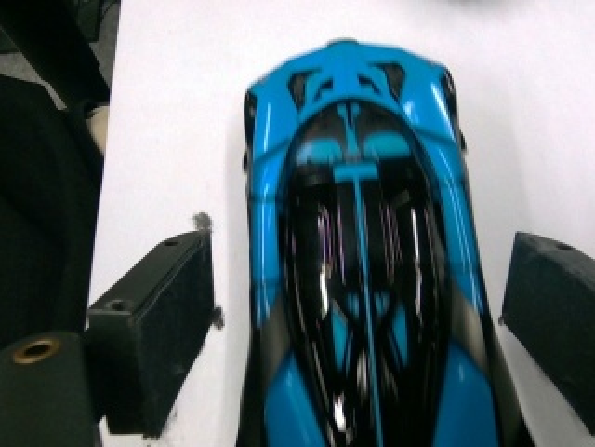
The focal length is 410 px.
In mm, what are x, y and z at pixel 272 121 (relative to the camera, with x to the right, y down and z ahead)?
(-8, -32, 127)

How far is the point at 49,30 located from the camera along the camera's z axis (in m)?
0.38

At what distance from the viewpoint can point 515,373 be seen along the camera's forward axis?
10.7cm

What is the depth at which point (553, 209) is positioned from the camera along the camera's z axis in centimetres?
12.9

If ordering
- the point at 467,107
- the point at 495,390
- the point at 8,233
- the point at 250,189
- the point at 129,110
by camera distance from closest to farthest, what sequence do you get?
the point at 495,390 → the point at 250,189 → the point at 467,107 → the point at 129,110 → the point at 8,233

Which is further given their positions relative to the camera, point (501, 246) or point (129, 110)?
point (129, 110)

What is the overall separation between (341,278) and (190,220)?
0.244 ft

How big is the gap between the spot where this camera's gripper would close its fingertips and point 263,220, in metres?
0.03

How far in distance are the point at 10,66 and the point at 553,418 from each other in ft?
4.47

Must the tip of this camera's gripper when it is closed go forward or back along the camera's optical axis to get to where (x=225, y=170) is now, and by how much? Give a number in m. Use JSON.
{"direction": "forward", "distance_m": 0.041}

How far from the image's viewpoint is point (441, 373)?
96 millimetres

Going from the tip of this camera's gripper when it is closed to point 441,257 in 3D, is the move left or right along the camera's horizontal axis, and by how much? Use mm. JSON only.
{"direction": "right", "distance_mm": 19}

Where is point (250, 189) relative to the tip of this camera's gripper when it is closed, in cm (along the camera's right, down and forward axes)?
(-2.9, -1.7, 0.9)

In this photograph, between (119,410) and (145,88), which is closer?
(119,410)

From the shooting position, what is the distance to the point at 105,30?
110.6cm

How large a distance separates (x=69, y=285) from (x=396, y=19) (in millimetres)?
205

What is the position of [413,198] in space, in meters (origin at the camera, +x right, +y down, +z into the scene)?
(0.030, -0.007, 0.104)

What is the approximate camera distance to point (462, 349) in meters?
0.09

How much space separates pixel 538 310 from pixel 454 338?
0.02 m

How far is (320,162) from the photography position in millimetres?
115

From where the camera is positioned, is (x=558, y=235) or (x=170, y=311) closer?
(x=170, y=311)

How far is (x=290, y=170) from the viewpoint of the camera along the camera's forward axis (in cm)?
11.7

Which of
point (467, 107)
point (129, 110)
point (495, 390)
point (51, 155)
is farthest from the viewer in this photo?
point (51, 155)

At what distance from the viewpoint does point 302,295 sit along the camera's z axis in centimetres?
9.4

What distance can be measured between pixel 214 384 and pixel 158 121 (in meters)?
0.10

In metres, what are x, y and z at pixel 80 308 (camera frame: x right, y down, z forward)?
(-0.111, 0.044, 0.213)

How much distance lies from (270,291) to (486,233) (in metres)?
0.08
